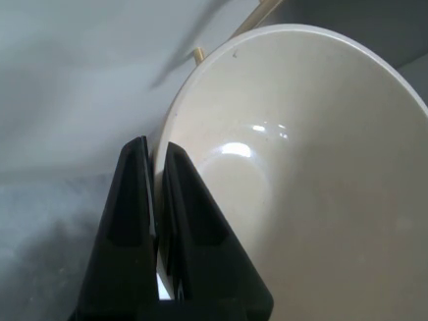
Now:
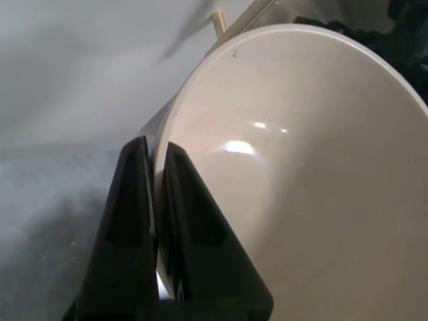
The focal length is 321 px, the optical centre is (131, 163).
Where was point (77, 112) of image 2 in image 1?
[72, 135]
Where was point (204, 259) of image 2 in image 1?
on the gripper
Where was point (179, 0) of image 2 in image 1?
[165, 37]
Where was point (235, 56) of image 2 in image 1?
moved
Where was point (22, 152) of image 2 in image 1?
[18, 175]
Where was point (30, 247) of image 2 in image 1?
[23, 270]
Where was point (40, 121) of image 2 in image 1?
[38, 143]
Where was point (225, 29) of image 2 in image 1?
hidden
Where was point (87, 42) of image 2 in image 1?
[85, 72]
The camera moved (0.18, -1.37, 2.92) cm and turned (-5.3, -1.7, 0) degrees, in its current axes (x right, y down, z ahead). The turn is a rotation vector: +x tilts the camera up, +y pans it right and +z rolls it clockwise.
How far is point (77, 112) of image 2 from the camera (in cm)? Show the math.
In image 1: (72, 135)
Lens distortion: small
With the camera's turn undone = (72, 135) rotated by (5.3, 1.7, 0) degrees = (81, 105)
Shift in y = 105 - 112 = -7 px, too small to triangulate
Depth ≈ 42.9 cm
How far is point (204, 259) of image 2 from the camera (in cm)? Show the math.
In image 1: it moves with the camera, so can't triangulate
Depth ≈ 7.5 cm
